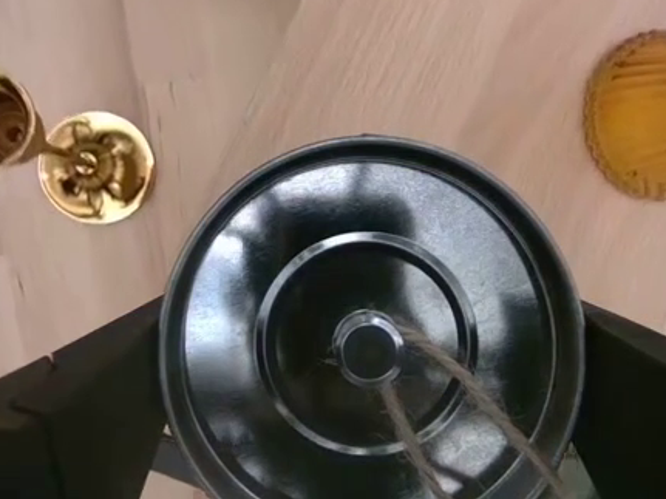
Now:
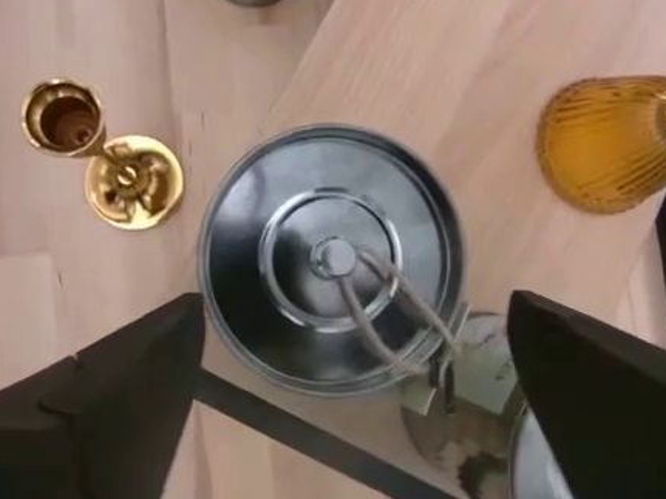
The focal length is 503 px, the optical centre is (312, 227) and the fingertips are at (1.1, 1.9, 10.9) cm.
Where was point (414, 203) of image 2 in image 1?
[496, 250]
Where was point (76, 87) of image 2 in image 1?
out of view
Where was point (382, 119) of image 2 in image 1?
[397, 93]
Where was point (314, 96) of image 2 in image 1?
[311, 67]
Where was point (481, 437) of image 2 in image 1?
out of view
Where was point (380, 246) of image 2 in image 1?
[442, 323]
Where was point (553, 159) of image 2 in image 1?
[605, 132]
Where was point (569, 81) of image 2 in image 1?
[622, 37]
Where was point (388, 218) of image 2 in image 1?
[454, 277]
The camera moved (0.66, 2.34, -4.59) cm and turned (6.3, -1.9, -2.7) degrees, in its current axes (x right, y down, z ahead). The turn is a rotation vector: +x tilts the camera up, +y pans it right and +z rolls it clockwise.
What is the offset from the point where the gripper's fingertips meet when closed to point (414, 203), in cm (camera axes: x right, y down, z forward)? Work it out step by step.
In image 1: (496, 250)
Lens distortion: small
Corrected for the turn = (496, 250) rotated by (-6.3, 1.9, 2.7) degrees = (515, 316)
Parallax in y = 316 − 203 = 113 px
Pixels from centre = 316 − 227 = 89 px
Depth = (focal length × move down − pixels from centre × move ahead) ÷ parallax = (503 × 2.34 − 89 × (-4.59)) ÷ 113 = (1177.02 − (-408.51)) ÷ 113 = 1585.53 ÷ 113 = 14.0 cm
Right of the camera = (x − centre x) × depth ÷ focal length = (414 − 312) × 14.0 ÷ 503 = 2.8 cm
Down from the camera = (y − centre y) × depth ÷ focal length = (203 − 227) × 14.0 ÷ 503 = -0.7 cm
From the fingertips = (right, down, depth) − fingertips = (2.8, -0.7, 14.0) − (1.1, 1.9, 10.9) = (1.7, -2.6, 3.1) cm
Between the fingers? no
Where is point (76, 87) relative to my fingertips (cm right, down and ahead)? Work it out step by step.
In image 1: out of view, so can't triangulate
Depth by eye ≈ 20.7 cm
Right of the camera = (x − centre x) × depth ÷ focal length = (76 − 312) × 20.7 ÷ 503 = -9.7 cm
Down from the camera = (y − centre y) × depth ÷ focal length = (87 − 227) × 20.7 ÷ 503 = -5.8 cm
From the fingertips = (right, down, depth) − fingertips = (-9.7, -5.8, 20.7) − (1.1, 1.9, 10.9) = (-10.8, -7.7, 9.8) cm
Between the fingers? no
